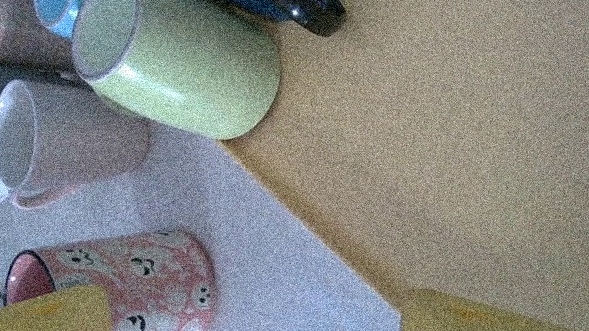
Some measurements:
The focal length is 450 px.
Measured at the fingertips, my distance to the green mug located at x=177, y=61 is 16.1 centimetres.
